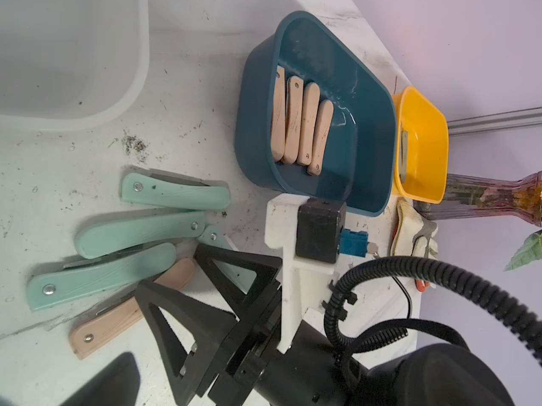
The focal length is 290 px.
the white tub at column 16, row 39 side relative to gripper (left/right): Left.
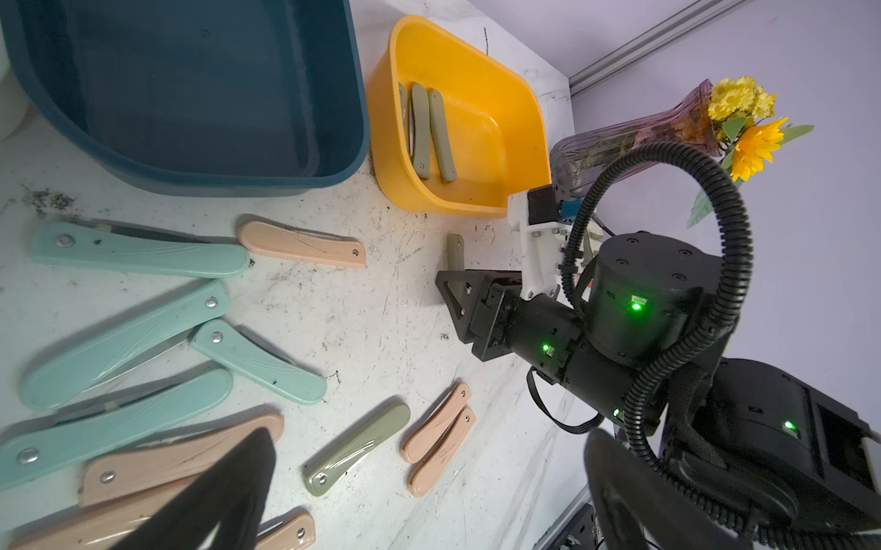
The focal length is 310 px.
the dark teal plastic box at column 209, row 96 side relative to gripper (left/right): Left.
